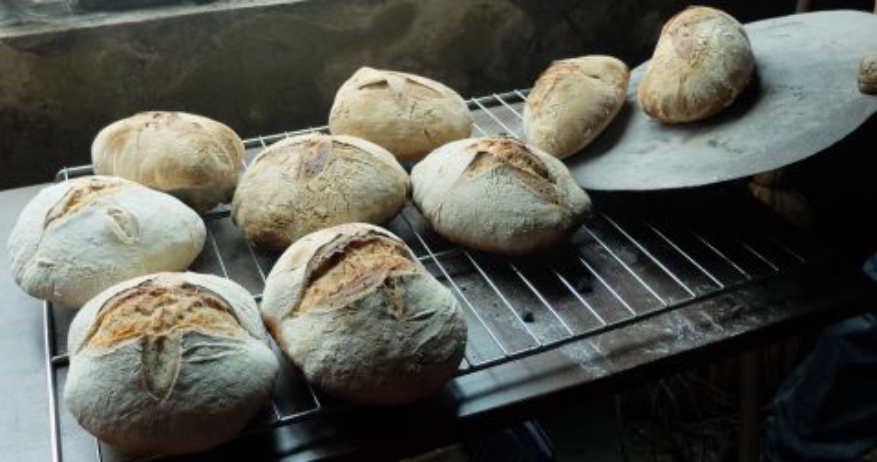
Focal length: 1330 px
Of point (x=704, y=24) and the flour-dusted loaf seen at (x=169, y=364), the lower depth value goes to the flour-dusted loaf seen at (x=169, y=364).
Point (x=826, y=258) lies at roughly 1.60 metres from the camera.
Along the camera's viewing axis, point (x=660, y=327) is 1.51 metres out.
